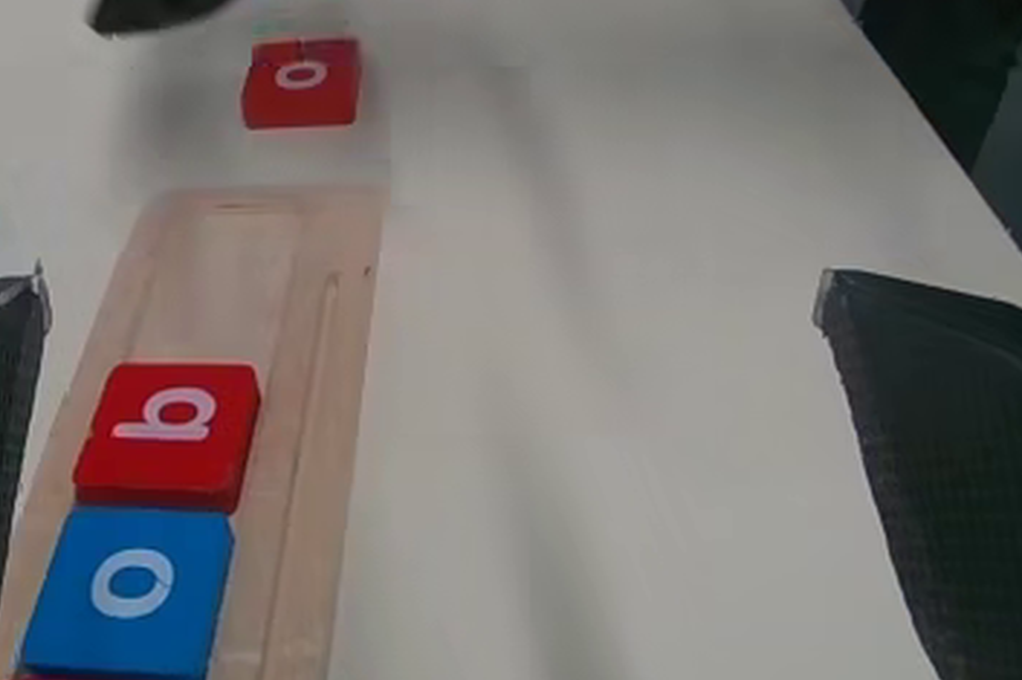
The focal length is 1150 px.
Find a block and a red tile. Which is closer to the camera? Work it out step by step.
Block: at (128, 603), depth ≈ 20.5 cm
Red tile: at (175, 423), depth ≈ 23.9 cm
Depths: 20.5 < 23.9
Closer: block
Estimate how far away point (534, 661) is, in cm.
19.8
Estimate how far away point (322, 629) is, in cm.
20.5
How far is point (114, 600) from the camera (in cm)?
20.6
